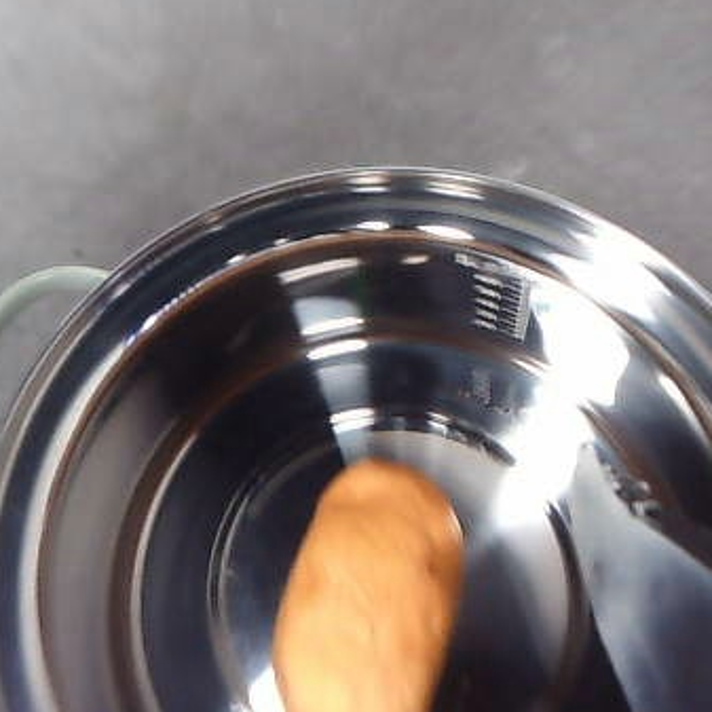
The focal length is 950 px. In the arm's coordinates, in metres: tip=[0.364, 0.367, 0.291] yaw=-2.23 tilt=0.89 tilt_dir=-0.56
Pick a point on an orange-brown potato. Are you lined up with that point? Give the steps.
Orange-brown potato: at (375, 582)
Where the gripper would land, going straight down: (333, 678)
Offset right in the picture ~ 0.013 m
Offset up in the picture ~ 0.026 m
Picture right, in the arm's axes = (cos(yaw), sin(yaw)) = (cos(-2.23), sin(-2.23)) = (-0.612, -0.790)
Picture up, in the arm's axes = (-sin(yaw), cos(yaw)) = (0.790, -0.612)
Move = offset right * picture right + offset up * picture up = 0.013 * (-0.612, -0.790) + 0.026 * (0.790, -0.612) = (0.013, -0.026) m
Goal = tip + move = (0.364, 0.367) + (0.013, -0.026) = (0.377, 0.341) m
Length of the move = sqrt(0.013**2 + (-0.026)**2) = 0.029 m
Lined up (within 0.02 m)? 0.029 >= 0.02, so no
